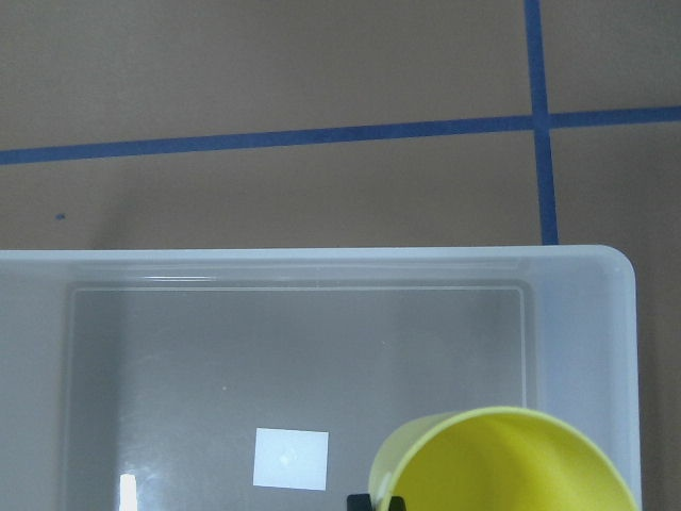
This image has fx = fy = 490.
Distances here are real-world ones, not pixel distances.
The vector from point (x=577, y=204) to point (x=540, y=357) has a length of 9.8 cm.
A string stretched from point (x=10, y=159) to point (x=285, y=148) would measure 19.0 cm.
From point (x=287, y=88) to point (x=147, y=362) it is 20.0 cm.
